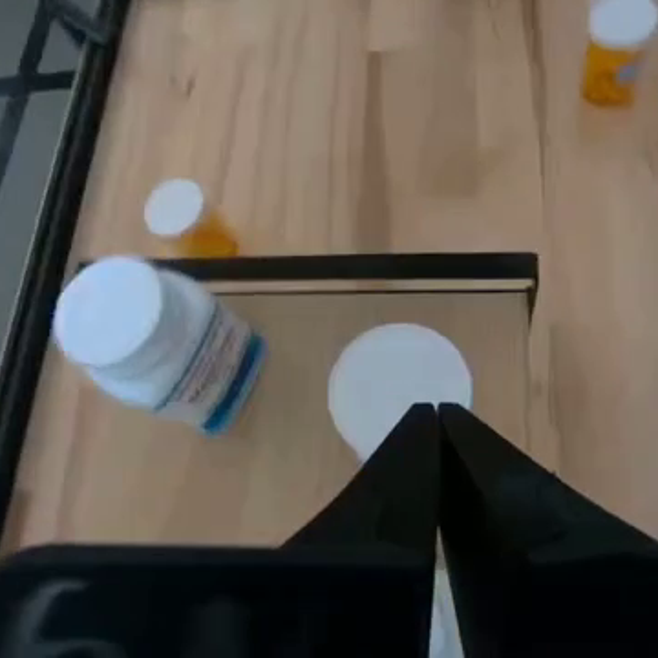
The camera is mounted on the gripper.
With the white bottle at pixel [163, 348] as reference, camera depth of the white cap at pixel [176, 201]: farther.
Answer: to be horizontally centred in the photo, the white cap at pixel [176, 201] moves right.
With the camera unmoved, the horizontal direction the white bottle at pixel [163, 348] must move in to be centred is right.
In this shot, the vertical image direction of the white bottle at pixel [163, 348] with respect to the white cap at pixel [176, 201] is down.
